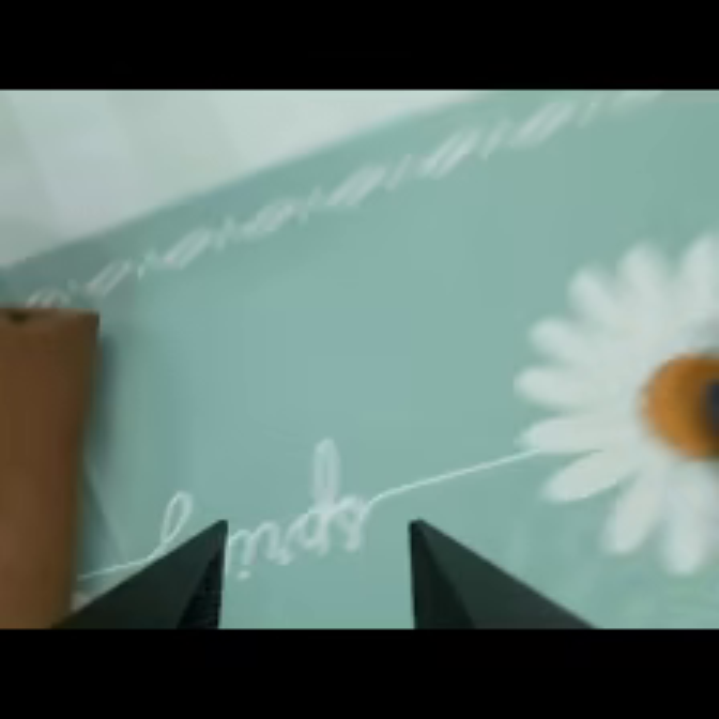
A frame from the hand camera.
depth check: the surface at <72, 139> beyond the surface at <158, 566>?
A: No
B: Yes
B
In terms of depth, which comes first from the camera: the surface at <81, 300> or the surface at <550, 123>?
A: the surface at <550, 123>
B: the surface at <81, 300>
A
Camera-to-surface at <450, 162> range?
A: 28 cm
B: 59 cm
A
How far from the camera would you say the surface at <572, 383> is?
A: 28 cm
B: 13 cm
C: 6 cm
A
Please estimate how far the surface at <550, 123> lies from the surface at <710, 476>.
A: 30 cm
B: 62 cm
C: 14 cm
C
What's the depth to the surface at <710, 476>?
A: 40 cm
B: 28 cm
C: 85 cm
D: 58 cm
B
